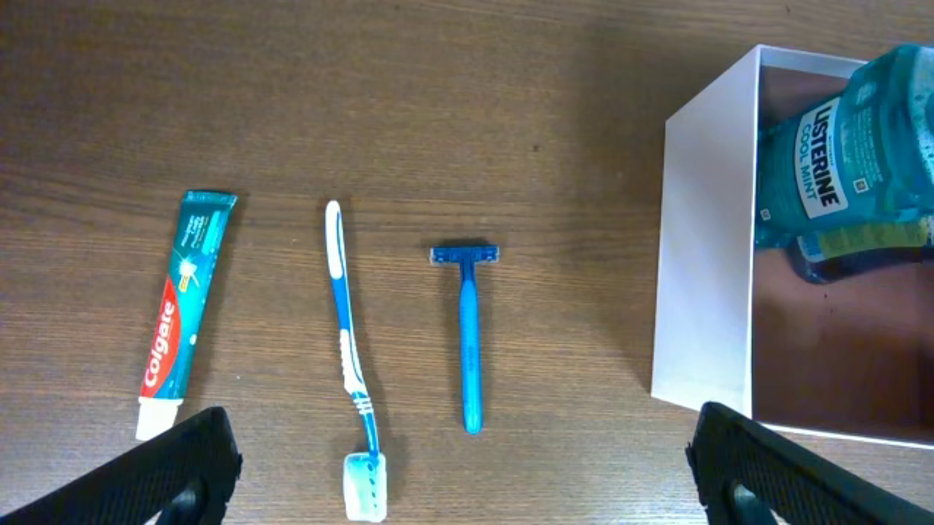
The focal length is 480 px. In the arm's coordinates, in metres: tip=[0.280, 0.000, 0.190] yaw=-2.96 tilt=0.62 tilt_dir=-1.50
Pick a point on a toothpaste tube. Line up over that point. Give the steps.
Toothpaste tube: pixel (206, 204)
Where the gripper would land: (439, 369)
Offset right in the image ≈ -0.144 m
Offset up in the image ≈ 0.098 m
Image right, in the arm's axes = (cos(yaw), sin(yaw)) = (cos(-2.96), sin(-2.96)) = (-0.984, -0.181)
Image up, in the arm's axes = (-sin(yaw), cos(yaw)) = (0.181, -0.984)
Move = offset right × image right + offset up × image up = -0.144 × (-0.984, -0.181) + 0.098 × (0.181, -0.984) = (0.159, -0.070) m
New position = tip + move = (0.280, 0.000) + (0.159, -0.070) = (0.439, -0.070) m
Length of the move = √(0.159² + (-0.070)²) = 0.174 m
Lined up before moving (within 0.02 m)? 0.174 ≥ 0.02, so no
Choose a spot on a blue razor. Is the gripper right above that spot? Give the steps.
Blue razor: pixel (464, 255)
Where the gripper would land: (439, 369)
Offset right in the image ≈ 0.014 m
Offset up in the image ≈ 0.071 m
Image right, in the arm's axes = (cos(yaw), sin(yaw)) = (cos(-2.96), sin(-2.96)) = (-0.984, -0.181)
Image up, in the arm's axes = (-sin(yaw), cos(yaw)) = (0.181, -0.984)
Move = offset right × image right + offset up × image up = 0.014 × (-0.984, -0.181) + 0.071 × (0.181, -0.984) = (-0.001, -0.072) m
New position = tip + move = (0.280, 0.000) + (-0.001, -0.072) = (0.279, -0.072) m
Length of the move = √((-0.001)² + (-0.072)²) = 0.072 m
Lined up (within 0.02 m)? 0.072 ≥ 0.02, so no
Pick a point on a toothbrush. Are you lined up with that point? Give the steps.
Toothbrush: pixel (365, 464)
Where the gripper would land: (439, 369)
Offset right in the image ≈ -0.042 m
Offset up in the image ≈ -0.052 m
Image right, in the arm's axes = (cos(yaw), sin(yaw)) = (cos(-2.96), sin(-2.96)) = (-0.984, -0.181)
Image up, in the arm's axes = (-sin(yaw), cos(yaw)) = (0.181, -0.984)
Move = offset right × image right + offset up × image up = -0.042 × (-0.984, -0.181) + (-0.052) × (0.181, -0.984) = (0.032, 0.059) m
New position = tip + move = (0.280, 0.000) + (0.032, 0.059) = (0.312, 0.059) m
Length of the move = √(0.032² + 0.059²) = 0.067 m
Lined up (within 0.02 m)? 0.067 ≥ 0.02, so no
